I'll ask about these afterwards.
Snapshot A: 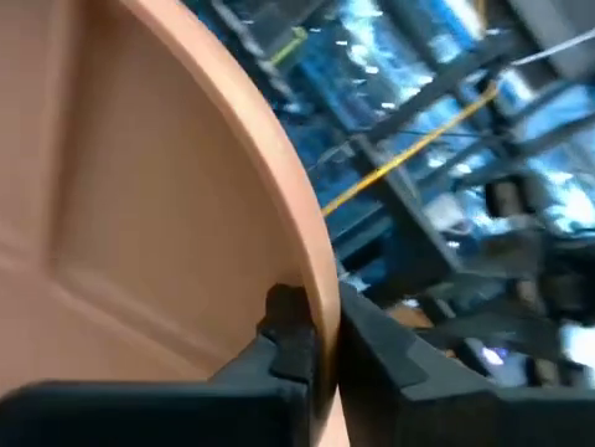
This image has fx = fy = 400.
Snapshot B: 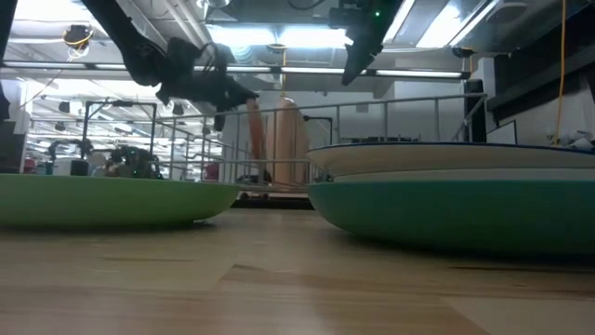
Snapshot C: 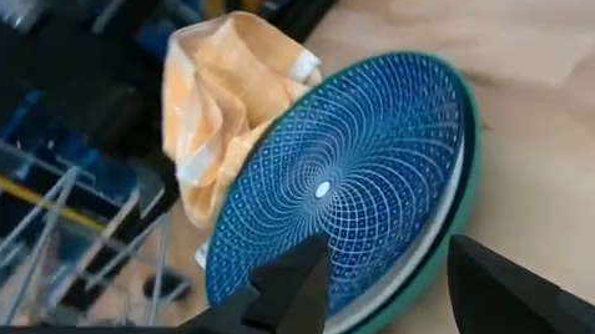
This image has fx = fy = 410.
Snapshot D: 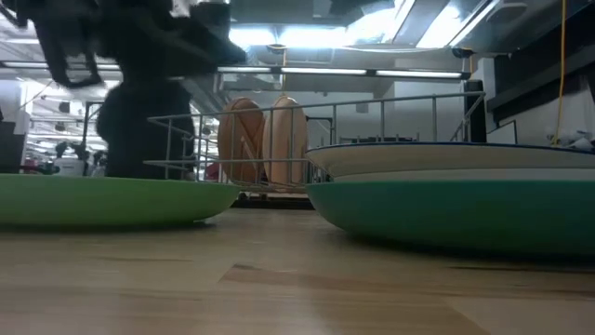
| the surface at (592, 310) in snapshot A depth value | 28.0 cm. |
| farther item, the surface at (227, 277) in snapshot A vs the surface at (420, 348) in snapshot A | The surface at (227, 277) in snapshot A. |
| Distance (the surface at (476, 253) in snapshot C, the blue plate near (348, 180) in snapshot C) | 20.1 cm. |
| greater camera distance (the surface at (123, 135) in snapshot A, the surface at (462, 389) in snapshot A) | The surface at (123, 135) in snapshot A. |
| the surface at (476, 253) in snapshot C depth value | 8.7 cm. |
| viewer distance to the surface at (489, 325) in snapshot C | 7.3 cm. |
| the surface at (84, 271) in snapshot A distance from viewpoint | 12.2 cm. |
